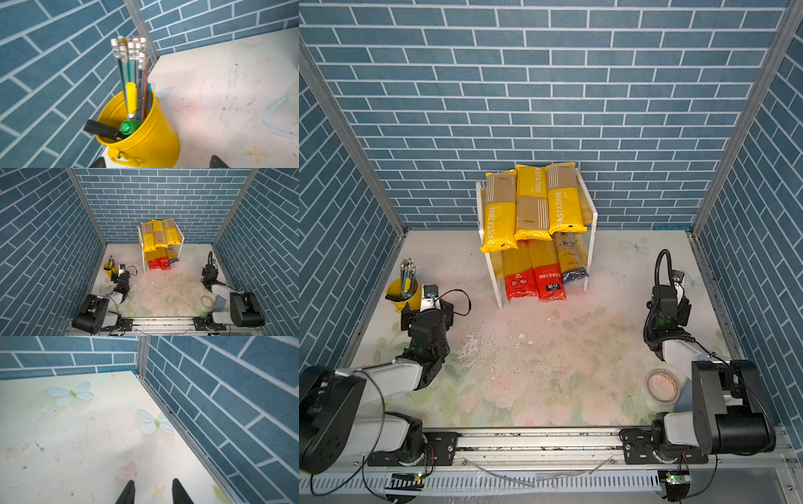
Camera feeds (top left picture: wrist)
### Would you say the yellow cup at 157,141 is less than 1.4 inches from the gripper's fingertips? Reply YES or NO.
NO

